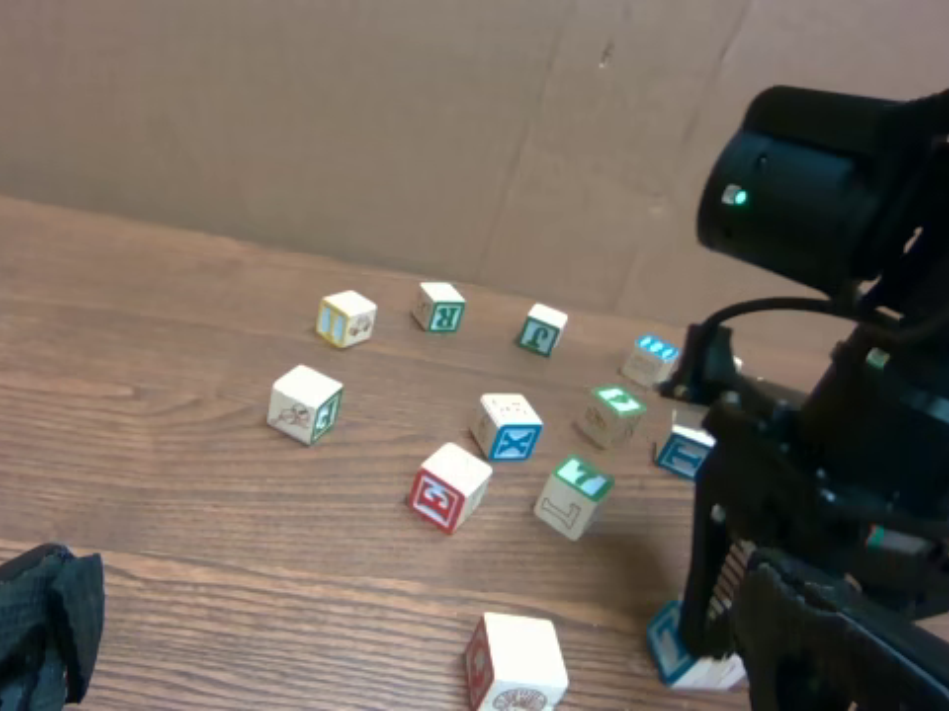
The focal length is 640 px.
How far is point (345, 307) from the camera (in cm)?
46.4
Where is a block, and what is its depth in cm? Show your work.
Pixel: (515, 662)
Edges: (463, 661), (562, 661)
Size in the image = 562 - 463 = 99 px
Physical size ~ 4.1 cm
Depth = focal length * physical size / size in the image = 640 * 4.1 / 99 = 26.5 cm
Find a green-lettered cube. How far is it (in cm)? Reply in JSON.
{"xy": [439, 305], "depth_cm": 51.3}
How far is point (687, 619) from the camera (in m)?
0.280
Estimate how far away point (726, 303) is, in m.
0.660
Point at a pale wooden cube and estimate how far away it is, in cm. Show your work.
Pixel: (346, 309)
Edges: (340, 347), (352, 291)
Size in the image = sqrt((352 - 340)**2 + (347 - 291)**2) = 57 px
Physical size ~ 4.2 cm
Depth = focal length * physical size / size in the image = 640 * 4.2 / 57 = 47.2 cm
